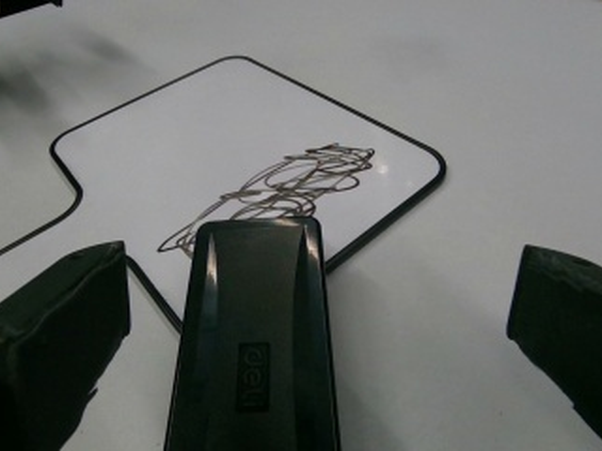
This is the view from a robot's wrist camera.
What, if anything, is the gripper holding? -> Nothing.
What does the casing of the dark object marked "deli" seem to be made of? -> It seems to be made of shiny hard plastic.
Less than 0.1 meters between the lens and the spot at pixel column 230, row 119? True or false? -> false
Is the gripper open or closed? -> It is open.
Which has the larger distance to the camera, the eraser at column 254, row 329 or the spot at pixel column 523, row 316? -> the eraser at column 254, row 329
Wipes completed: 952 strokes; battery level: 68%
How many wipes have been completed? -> 952 strokes have been completed.
